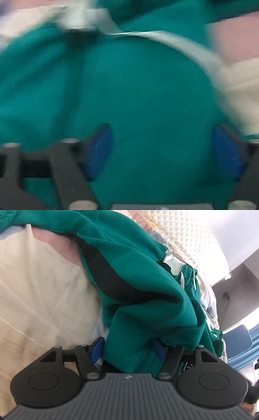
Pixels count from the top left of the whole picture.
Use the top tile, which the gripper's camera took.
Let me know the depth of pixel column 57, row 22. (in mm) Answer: about 508 millimeters
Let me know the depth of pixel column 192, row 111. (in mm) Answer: about 245 millimeters
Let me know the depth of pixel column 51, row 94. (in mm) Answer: about 453 millimeters
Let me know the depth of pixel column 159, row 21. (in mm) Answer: about 378 millimeters
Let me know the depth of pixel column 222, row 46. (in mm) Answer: about 335 millimeters
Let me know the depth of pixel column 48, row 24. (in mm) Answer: about 518 millimeters
